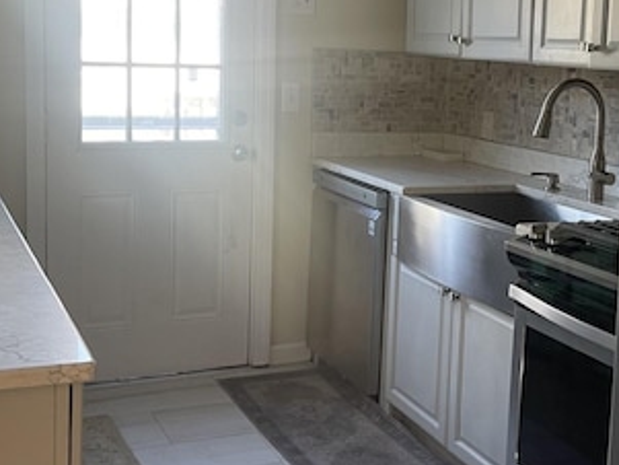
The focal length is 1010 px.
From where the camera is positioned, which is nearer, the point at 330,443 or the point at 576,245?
the point at 576,245

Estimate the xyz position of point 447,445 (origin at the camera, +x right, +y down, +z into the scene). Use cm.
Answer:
(44, 67, 324)

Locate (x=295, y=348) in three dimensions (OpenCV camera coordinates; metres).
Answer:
(-0.06, 0.48, 4.29)

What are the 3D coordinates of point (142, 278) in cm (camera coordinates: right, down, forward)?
(-64, 18, 400)

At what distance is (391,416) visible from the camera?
3.68m

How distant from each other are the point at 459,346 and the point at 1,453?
1.80 m

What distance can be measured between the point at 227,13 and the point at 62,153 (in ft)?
2.68

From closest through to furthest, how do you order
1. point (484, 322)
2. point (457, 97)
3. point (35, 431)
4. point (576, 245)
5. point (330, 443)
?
1. point (35, 431)
2. point (576, 245)
3. point (484, 322)
4. point (330, 443)
5. point (457, 97)

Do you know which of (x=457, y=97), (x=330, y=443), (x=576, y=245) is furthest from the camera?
(x=457, y=97)

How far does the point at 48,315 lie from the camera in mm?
1815

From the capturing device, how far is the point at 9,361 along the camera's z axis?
1.57 meters

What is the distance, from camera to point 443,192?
339 cm

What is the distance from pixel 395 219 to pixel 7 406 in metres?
2.08

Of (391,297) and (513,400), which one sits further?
(391,297)

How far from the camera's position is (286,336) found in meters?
4.27

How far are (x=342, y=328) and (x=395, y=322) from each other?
0.47 m

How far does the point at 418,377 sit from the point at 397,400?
21 cm

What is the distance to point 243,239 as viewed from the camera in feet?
13.5

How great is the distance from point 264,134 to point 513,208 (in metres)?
1.09

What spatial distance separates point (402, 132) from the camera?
4257 millimetres

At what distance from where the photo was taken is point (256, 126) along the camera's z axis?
13.3 feet

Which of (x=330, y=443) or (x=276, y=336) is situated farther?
(x=276, y=336)

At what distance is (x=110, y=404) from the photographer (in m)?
3.85
